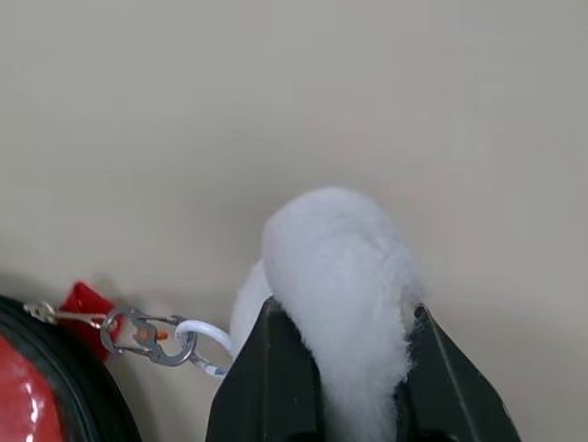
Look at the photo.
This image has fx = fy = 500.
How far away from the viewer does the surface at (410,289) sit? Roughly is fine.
7 cm

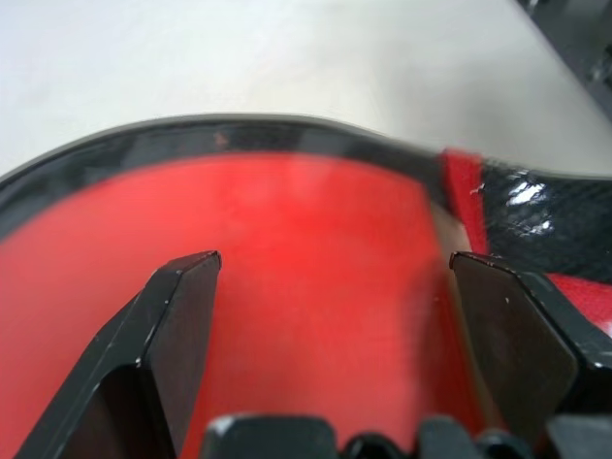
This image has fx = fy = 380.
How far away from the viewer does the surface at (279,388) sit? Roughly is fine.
9 cm

